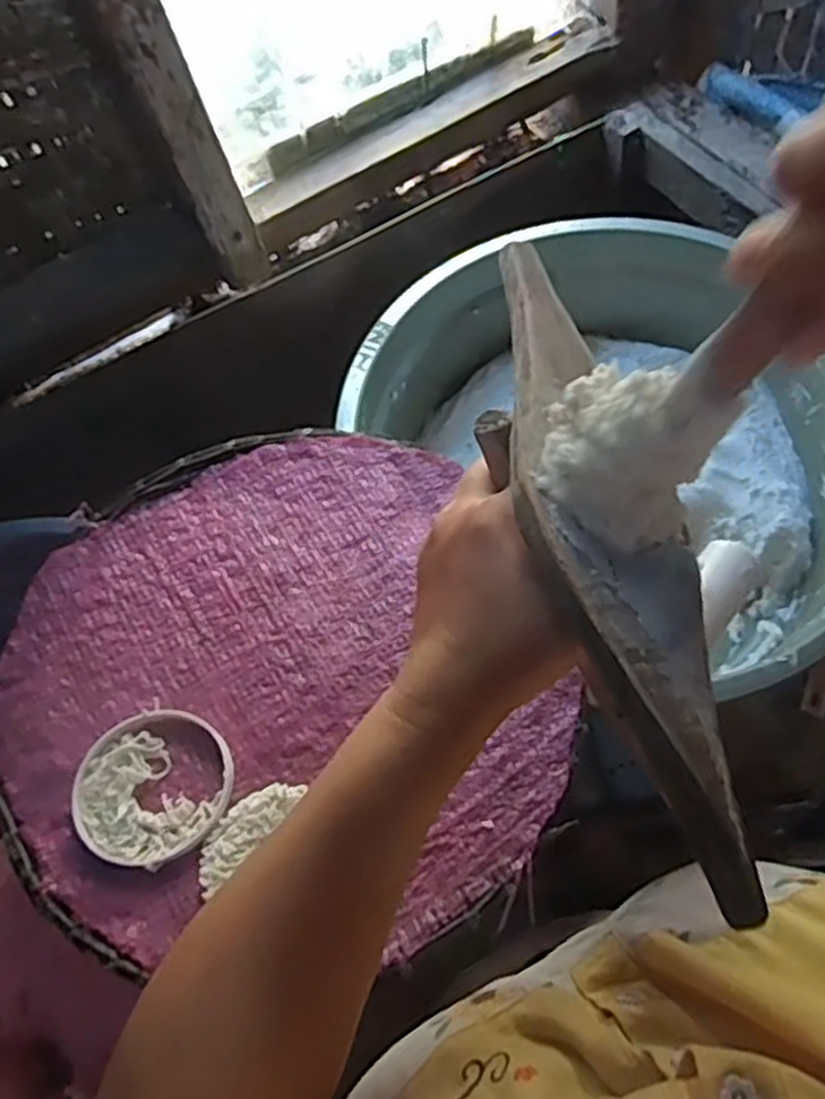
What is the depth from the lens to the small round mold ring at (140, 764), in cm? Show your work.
Edge pixels: (70, 792), (233, 792)
Actual size parallel to the image plane ≈ 9.4 cm
Apparent size = 233 - 70 = 163 px
Focal length ≈ 820 px
Depth = focal length · actual size / apparent size = 820 · 9.4 / 163 = 47.3 cm
